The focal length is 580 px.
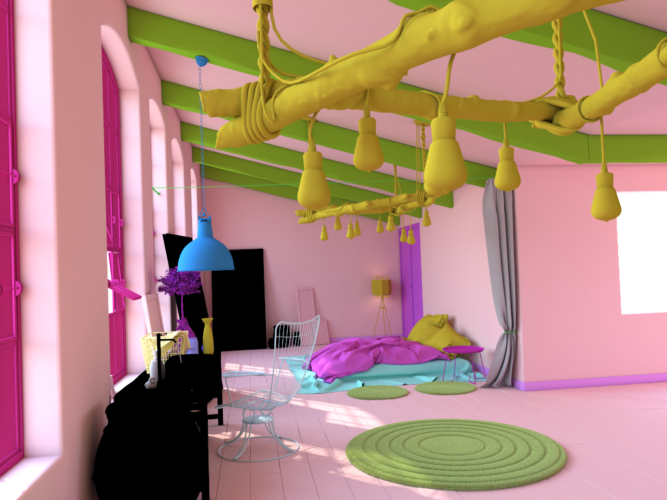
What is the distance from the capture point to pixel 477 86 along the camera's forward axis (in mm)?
5303

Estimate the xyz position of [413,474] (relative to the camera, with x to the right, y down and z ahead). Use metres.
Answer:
(0.62, 1.68, 4.45)

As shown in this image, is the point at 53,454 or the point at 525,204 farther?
the point at 525,204

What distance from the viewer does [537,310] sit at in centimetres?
753

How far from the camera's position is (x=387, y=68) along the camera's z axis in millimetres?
1428

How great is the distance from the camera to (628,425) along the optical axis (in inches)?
227

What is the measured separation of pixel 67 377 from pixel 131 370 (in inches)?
99.5

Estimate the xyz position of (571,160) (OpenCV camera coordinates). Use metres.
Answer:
(2.45, -0.99, 5.94)

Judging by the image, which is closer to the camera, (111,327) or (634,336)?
(111,327)

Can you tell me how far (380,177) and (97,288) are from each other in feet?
21.0

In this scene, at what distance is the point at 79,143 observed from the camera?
361 cm

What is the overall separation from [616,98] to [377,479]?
3.54m

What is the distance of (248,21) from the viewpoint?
502 cm

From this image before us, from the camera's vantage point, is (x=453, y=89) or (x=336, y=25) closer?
(x=336, y=25)

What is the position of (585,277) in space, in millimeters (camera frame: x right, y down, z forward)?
(3329, 278, 7638)

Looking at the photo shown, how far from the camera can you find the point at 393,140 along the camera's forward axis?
762 centimetres

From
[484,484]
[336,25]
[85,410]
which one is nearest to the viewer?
[85,410]

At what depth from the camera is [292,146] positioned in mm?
9223

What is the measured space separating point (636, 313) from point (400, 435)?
4161 millimetres

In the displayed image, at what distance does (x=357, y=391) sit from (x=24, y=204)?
17.6 feet

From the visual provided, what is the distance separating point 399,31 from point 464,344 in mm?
8102

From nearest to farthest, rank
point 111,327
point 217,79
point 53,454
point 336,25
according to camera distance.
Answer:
1. point 53,454
2. point 336,25
3. point 111,327
4. point 217,79

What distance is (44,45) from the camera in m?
3.18
